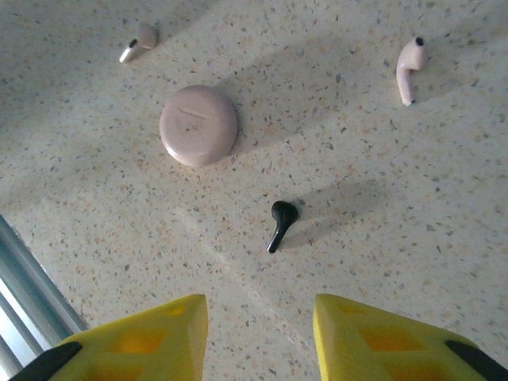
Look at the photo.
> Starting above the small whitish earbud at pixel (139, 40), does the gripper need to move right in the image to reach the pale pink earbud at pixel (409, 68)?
Yes.
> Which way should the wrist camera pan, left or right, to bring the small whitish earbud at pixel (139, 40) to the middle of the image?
Left.
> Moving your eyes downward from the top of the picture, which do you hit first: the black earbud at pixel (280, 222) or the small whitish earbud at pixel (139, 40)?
The small whitish earbud.
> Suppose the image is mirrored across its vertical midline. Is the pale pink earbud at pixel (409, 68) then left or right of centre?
Left.
